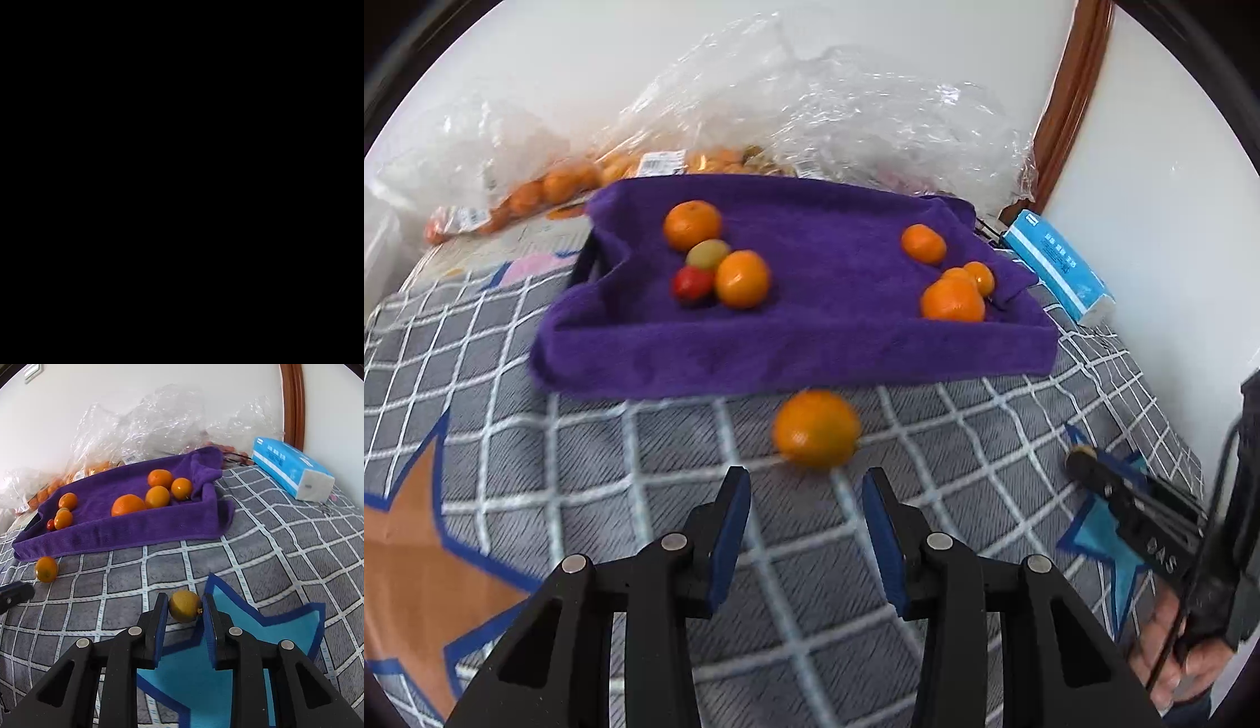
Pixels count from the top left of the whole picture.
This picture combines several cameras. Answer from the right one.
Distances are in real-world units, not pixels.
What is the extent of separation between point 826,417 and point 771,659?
0.093m

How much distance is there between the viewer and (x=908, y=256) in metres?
0.273

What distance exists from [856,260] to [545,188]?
333 mm

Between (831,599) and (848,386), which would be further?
(848,386)

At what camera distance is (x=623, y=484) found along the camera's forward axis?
4.70 inches

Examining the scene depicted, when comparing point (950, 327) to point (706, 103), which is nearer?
point (950, 327)

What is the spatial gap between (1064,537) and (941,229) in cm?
30.1

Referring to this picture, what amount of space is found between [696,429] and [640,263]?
130 millimetres

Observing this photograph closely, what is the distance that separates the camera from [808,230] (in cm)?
27.1

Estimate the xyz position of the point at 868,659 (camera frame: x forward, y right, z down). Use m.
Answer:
(0.094, 0.022, 0.097)

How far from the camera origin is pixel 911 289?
244mm

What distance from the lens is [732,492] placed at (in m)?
0.095

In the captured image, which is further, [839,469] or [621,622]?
[839,469]

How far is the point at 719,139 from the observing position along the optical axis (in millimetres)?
289

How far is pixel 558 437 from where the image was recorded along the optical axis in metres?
0.125

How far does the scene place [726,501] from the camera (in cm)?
9.0

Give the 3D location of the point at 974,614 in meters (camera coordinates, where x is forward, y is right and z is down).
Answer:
(0.048, 0.031, 0.042)
